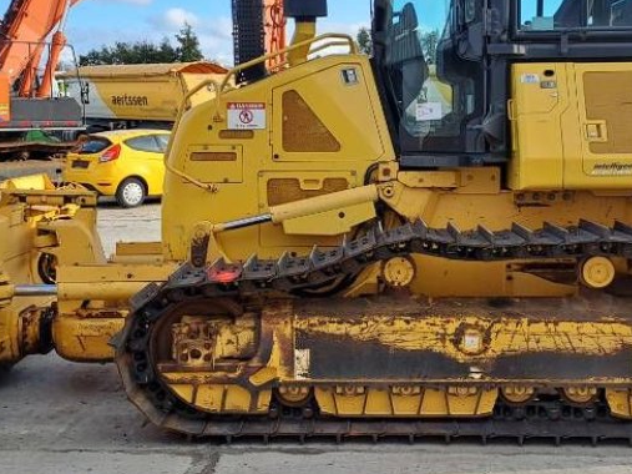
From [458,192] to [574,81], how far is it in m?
0.94

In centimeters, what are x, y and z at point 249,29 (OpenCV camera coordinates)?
(-46, -143, 557)

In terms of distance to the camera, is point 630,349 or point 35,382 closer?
point 630,349

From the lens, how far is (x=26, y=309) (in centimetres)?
545

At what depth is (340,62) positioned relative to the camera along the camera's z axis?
4832mm

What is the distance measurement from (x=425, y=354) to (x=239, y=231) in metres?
1.39

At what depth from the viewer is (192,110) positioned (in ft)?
16.5

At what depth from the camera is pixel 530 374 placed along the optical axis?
4291 millimetres

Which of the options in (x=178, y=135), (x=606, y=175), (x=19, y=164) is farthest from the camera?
(x=19, y=164)

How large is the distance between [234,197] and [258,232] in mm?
258

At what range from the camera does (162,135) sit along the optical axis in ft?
53.0

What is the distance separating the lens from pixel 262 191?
495 cm

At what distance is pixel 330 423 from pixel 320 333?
0.49 metres

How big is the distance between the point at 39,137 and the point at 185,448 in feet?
46.7

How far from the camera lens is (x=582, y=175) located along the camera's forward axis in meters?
4.22

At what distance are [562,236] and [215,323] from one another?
191 cm

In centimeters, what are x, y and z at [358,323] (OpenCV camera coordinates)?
(23, 46, 437)

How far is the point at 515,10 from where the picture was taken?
4504 millimetres

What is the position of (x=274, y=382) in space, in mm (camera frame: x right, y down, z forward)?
(-216, 772, 4406)

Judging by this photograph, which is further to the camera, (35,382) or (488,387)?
(35,382)

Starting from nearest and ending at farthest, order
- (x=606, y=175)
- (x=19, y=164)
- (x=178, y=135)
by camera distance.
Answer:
(x=606, y=175) → (x=178, y=135) → (x=19, y=164)

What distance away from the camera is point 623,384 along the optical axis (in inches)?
167

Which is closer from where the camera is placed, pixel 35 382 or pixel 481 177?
pixel 481 177
